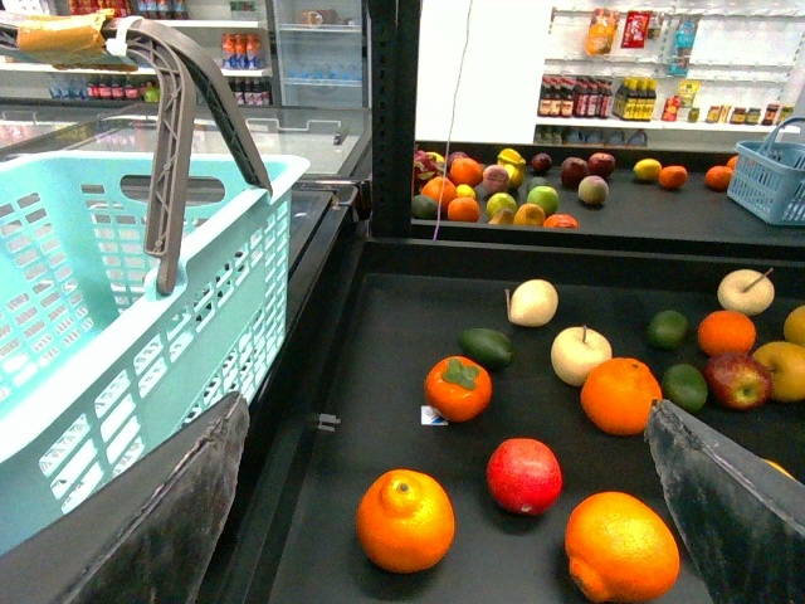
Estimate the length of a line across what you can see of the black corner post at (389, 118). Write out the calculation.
Actual size ≈ 7.8 cm
Edges: (372, 118), (414, 118)
Apparent size = 414 - 372 = 42 px
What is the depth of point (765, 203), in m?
1.33
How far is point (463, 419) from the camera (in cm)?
65.0
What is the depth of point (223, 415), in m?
0.09
